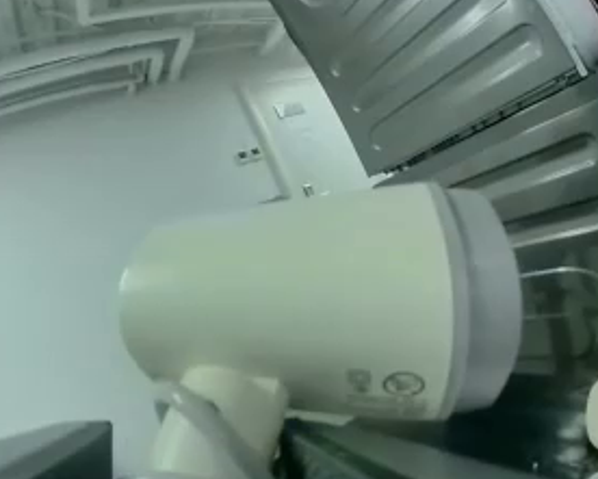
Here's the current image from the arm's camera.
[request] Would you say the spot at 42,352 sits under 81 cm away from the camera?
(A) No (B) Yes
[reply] (A)
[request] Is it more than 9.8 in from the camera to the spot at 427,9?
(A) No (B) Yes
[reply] (B)
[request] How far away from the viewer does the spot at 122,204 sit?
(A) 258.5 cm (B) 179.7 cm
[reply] (B)
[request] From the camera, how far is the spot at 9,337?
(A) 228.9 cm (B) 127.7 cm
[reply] (B)
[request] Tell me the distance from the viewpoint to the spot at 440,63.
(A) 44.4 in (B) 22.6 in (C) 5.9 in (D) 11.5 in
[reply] (B)
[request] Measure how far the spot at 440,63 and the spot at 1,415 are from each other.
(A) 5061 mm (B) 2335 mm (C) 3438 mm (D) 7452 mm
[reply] (B)
